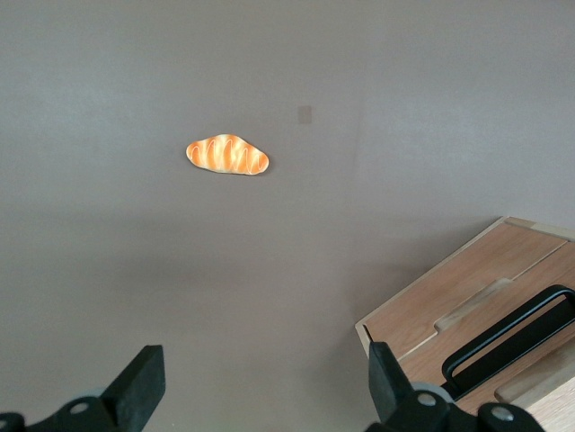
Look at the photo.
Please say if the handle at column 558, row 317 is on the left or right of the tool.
right
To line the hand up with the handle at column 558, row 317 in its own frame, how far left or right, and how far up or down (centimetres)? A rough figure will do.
right: 30 centimetres, then down: 8 centimetres
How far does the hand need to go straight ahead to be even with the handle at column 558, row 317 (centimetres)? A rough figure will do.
19 centimetres
